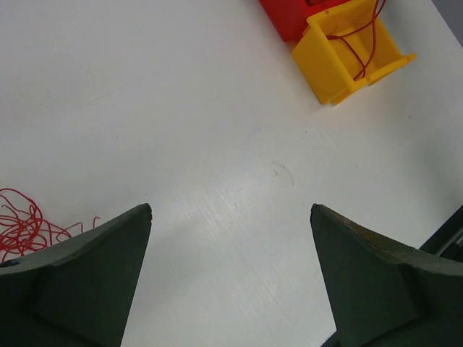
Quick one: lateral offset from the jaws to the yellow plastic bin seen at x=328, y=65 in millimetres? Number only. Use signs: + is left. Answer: -137
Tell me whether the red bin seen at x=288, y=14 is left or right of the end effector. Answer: right
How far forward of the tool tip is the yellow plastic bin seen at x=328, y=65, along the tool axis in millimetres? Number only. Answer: 298
